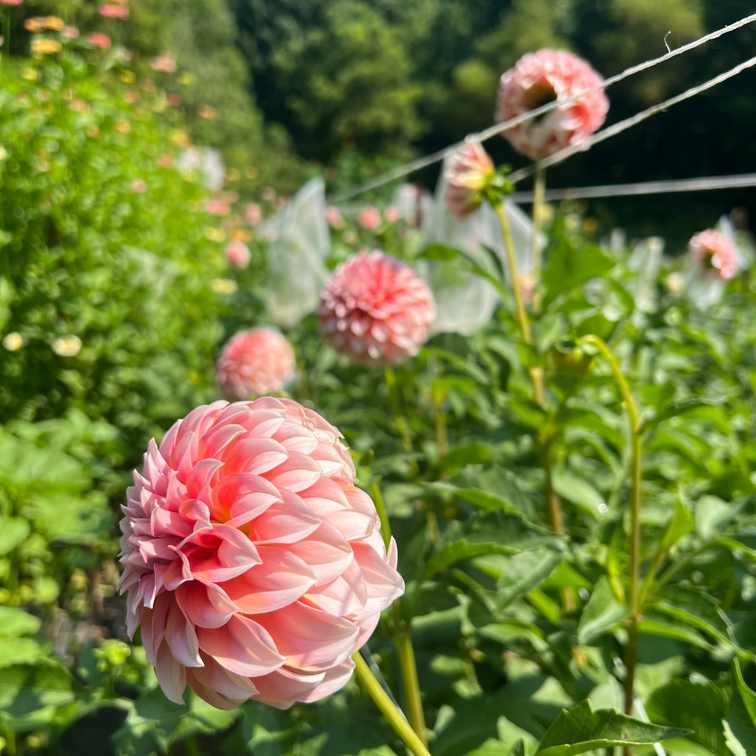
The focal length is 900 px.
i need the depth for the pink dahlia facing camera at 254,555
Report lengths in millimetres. 360 millimetres
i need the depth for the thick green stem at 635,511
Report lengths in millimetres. 511 millimetres
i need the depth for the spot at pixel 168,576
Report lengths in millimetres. 369 millimetres
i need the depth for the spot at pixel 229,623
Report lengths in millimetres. 367 millimetres
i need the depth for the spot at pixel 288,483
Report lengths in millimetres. 374 millimetres
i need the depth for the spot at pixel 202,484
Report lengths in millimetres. 377 millimetres
